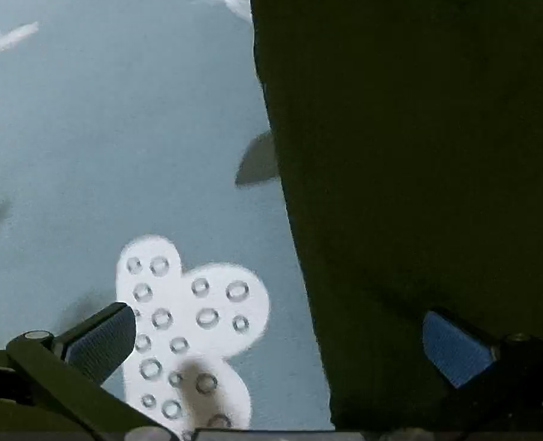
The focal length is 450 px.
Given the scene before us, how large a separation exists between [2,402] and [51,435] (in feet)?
0.05

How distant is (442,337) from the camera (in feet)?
0.37

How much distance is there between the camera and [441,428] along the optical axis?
0.06 meters

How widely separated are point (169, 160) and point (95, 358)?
146 mm

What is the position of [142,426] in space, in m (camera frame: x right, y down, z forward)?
(-0.021, 0.033, 0.064)

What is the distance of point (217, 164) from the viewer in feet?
0.75

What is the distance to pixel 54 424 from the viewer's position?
6.0cm

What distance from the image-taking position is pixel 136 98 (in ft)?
0.85

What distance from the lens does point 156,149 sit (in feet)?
0.79

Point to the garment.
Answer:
(477, 130)

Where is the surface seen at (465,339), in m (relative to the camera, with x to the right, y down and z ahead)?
(0.048, 0.030, 0.102)

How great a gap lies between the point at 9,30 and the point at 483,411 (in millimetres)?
478

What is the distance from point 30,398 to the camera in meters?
0.08

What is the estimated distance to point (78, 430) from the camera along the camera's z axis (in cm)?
5.9
